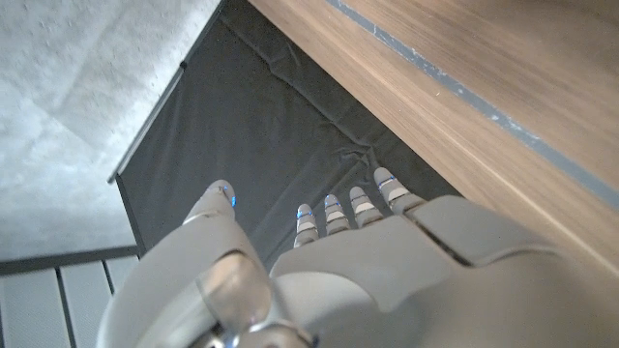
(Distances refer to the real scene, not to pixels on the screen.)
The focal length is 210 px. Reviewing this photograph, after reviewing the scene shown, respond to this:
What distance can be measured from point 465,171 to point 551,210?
0.343 ft

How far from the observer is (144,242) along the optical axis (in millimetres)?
766

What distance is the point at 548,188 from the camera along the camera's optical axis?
0.668ft

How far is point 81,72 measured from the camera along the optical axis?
2.451 feet

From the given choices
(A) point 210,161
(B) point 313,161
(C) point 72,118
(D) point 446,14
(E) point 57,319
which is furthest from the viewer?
(E) point 57,319

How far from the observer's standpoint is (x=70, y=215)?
3.528 ft

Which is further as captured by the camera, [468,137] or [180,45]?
[180,45]

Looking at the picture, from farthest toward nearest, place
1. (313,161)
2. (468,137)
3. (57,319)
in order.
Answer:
1. (57,319)
2. (313,161)
3. (468,137)

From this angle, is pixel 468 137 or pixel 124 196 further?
pixel 124 196

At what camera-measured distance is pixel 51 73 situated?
2.320 feet

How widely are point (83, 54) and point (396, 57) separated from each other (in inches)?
39.25

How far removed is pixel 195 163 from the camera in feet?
2.385

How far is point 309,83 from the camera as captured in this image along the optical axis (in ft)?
1.921

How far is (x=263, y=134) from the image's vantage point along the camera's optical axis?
24.52 inches

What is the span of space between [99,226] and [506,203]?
1.744 metres

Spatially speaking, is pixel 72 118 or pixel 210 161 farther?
pixel 72 118

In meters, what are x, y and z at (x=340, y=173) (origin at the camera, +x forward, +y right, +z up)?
(0.503, 0.085, 0.013)

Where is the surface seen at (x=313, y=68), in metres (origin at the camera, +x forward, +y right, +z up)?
(0.588, 0.025, 0.280)

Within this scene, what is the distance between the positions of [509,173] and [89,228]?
174.6 centimetres

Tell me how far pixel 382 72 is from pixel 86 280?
175.9 cm

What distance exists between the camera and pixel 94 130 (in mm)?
894

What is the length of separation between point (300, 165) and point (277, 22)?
1.258 feet

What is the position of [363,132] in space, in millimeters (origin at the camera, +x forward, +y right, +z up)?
(496, 135, 99)
